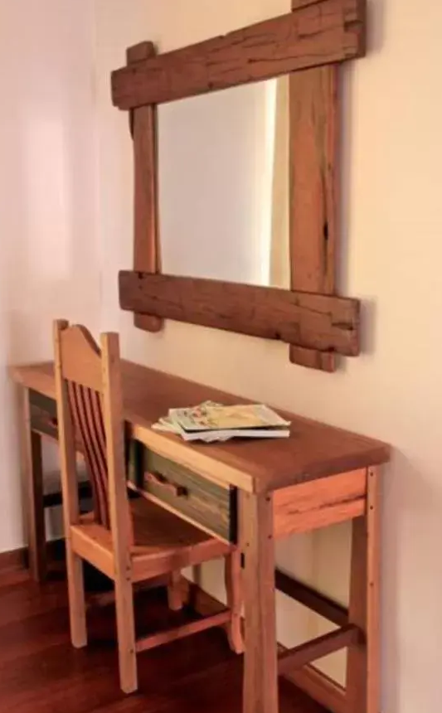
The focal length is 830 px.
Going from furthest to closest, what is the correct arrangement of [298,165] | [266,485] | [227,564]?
[227,564] > [298,165] > [266,485]

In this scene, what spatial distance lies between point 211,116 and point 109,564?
4.11ft

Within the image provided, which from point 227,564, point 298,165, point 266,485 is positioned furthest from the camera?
point 227,564

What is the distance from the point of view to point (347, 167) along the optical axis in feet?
6.23

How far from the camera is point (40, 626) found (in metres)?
2.51

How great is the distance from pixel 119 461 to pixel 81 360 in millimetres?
278

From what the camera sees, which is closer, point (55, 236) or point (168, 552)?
point (168, 552)

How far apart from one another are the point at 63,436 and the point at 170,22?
1.26 m

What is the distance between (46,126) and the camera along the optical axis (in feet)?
8.50

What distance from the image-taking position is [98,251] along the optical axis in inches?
113

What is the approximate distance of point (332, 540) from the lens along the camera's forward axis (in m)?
2.04

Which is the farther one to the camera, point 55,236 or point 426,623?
point 55,236

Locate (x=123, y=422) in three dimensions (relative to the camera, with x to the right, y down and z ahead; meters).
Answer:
(-0.24, 0.17, 2.07)

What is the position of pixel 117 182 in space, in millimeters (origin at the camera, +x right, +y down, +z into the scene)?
(-350, -586, 2811)

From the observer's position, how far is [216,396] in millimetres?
2346

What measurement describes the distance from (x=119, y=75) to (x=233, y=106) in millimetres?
601

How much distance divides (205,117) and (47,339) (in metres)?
0.95

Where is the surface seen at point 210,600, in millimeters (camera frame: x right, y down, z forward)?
(-34, 763, 2576)

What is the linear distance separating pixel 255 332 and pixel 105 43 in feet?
3.95

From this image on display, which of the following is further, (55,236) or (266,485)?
(55,236)

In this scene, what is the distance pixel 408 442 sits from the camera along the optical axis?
1.80m

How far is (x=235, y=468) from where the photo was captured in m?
1.70

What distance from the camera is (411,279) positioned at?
1755 mm
